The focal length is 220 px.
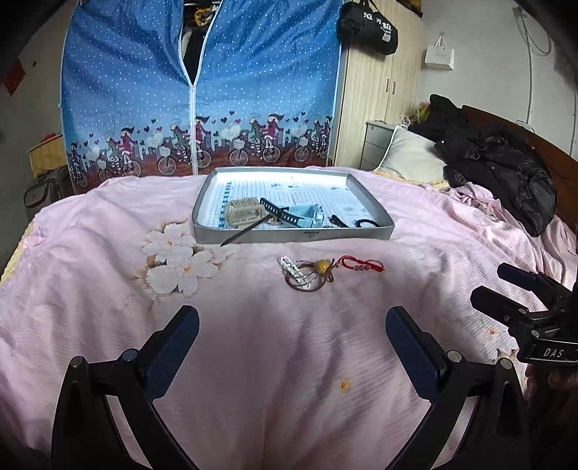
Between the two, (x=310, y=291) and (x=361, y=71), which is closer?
(x=310, y=291)

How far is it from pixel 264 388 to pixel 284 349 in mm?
43

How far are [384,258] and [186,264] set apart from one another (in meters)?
0.301

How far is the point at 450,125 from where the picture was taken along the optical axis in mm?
715

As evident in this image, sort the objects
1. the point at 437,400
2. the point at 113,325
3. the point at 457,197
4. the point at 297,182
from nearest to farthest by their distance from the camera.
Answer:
the point at 437,400
the point at 113,325
the point at 297,182
the point at 457,197

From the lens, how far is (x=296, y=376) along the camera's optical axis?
16.1 centimetres

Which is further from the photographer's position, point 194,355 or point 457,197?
point 457,197

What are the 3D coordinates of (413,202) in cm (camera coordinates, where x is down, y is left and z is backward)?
(-10.5, -31.3, -49.8)

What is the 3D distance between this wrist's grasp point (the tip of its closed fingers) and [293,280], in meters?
0.158

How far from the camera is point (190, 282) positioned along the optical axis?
25.4cm

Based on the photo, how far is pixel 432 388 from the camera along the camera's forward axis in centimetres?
5.4

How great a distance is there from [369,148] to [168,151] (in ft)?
3.871

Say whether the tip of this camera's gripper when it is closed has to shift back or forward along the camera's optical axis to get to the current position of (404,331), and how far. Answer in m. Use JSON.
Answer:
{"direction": "back", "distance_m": 0.047}

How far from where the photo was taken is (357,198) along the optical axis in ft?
1.674

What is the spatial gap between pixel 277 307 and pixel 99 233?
329mm

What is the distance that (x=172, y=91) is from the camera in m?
0.721

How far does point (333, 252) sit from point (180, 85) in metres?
0.999

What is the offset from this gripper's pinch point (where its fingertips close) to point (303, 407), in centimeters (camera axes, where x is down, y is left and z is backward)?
(9.1, -1.0, -0.6)

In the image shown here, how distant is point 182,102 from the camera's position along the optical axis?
2.529 ft

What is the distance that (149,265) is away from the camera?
261 millimetres

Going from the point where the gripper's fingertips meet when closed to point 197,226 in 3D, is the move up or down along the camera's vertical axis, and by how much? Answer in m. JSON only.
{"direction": "up", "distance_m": 0.061}

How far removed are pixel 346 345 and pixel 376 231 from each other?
0.235 meters

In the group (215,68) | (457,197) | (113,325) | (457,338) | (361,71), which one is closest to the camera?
(113,325)

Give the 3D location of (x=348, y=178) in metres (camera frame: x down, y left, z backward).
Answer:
(-0.173, -0.154, -0.556)

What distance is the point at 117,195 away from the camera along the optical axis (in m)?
0.384

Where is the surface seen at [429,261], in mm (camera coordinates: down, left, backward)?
(32, -246, -337)

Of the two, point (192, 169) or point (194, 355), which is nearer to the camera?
point (194, 355)
